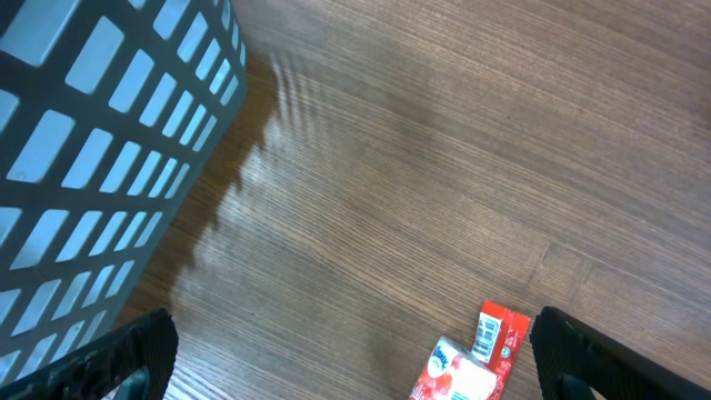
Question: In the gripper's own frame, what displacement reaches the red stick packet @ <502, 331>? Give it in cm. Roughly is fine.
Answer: Right: 11 centimeters, down: 13 centimeters, forward: 13 centimeters

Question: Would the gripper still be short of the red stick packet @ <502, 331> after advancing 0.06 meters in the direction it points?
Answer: Yes

